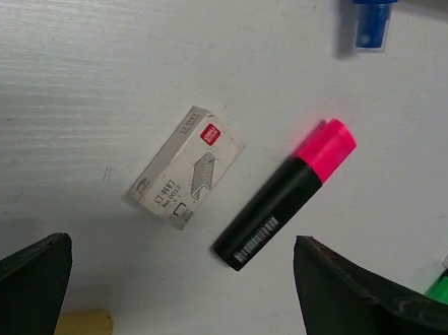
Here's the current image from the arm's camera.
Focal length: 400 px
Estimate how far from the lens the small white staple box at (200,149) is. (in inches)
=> 7.5 inches
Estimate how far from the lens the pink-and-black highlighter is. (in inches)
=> 9.0 inches
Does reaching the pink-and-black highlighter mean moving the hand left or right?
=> right
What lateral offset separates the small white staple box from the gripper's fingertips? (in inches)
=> right 0.3 inches
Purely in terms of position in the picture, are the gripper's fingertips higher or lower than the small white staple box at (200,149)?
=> lower
